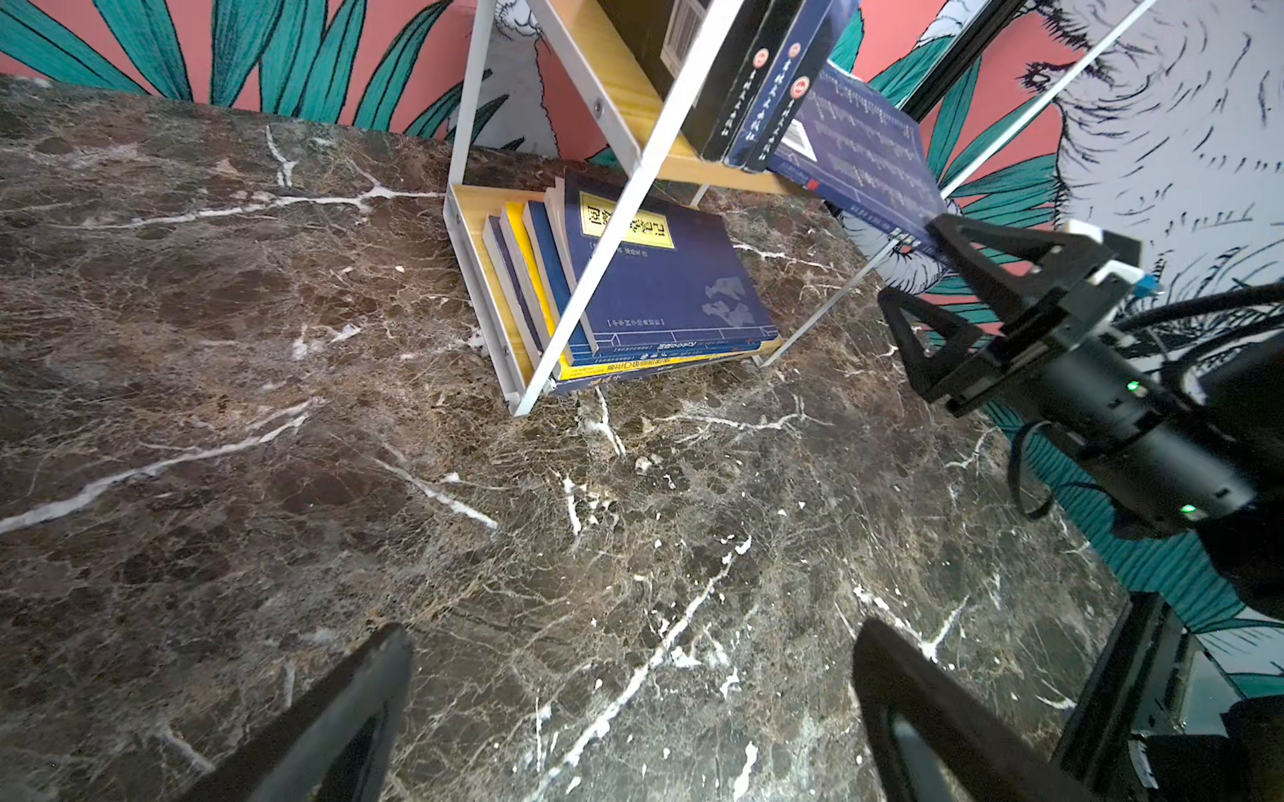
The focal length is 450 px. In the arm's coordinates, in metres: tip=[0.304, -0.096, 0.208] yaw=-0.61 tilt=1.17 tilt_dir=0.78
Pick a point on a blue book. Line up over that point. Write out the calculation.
Blue book: at (675, 293)
Where the gripper would land: (477, 723)
Gap right in the picture ≈ 0.091 m
Gap up in the picture ≈ 0.258 m
Picture right, in the arm's axes = (cos(yaw), sin(yaw)) = (cos(-0.61), sin(-0.61)) = (0.820, -0.573)
Picture up, in the arm's axes = (-sin(yaw), cos(yaw)) = (0.573, 0.820)
Move = gap right × picture right + gap up × picture up = 0.091 × (0.820, -0.573) + 0.258 × (0.573, 0.820) = (0.222, 0.159) m
New position = tip + move = (0.304, -0.096) + (0.222, 0.159) = (0.526, 0.063) m
Distance to move = √(0.222² + 0.159²) = 0.273 m
Lined up to begin with (within 0.02 m)? 0.273 ≥ 0.02, so no
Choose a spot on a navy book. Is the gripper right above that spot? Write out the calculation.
Navy book: at (582, 355)
Where the gripper would land: (477, 723)
Gap right in the picture ≈ 0.021 m
Gap up in the picture ≈ 0.182 m
Picture right, in the arm's axes = (cos(yaw), sin(yaw)) = (cos(-0.61), sin(-0.61)) = (0.820, -0.573)
Picture up, in the arm's axes = (-sin(yaw), cos(yaw)) = (0.573, 0.820)
Move = gap right × picture right + gap up × picture up = 0.021 × (0.820, -0.573) + 0.182 × (0.573, 0.820) = (0.122, 0.137) m
New position = tip + move = (0.304, -0.096) + (0.122, 0.137) = (0.426, 0.041) m
Distance to move = √(0.122² + 0.137²) = 0.183 m
Lined up (within 0.02 m)? 0.183 ≥ 0.02, so no
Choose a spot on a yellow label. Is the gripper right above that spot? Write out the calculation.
Yellow label: at (649, 232)
Where the gripper would land: (477, 723)
Gap right in the picture ≈ 0.065 m
Gap up in the picture ≈ 0.307 m
Picture right, in the arm's axes = (cos(yaw), sin(yaw)) = (cos(-0.61), sin(-0.61)) = (0.820, -0.573)
Picture up, in the arm's axes = (-sin(yaw), cos(yaw)) = (0.573, 0.820)
Move = gap right × picture right + gap up × picture up = 0.065 × (0.820, -0.573) + 0.307 × (0.573, 0.820) = (0.229, 0.214) m
New position = tip + move = (0.304, -0.096) + (0.229, 0.214) = (0.533, 0.118) m
Distance to move = √(0.229² + 0.214²) = 0.313 m
Lined up (within 0.02 m)? 0.313 ≥ 0.02, so no
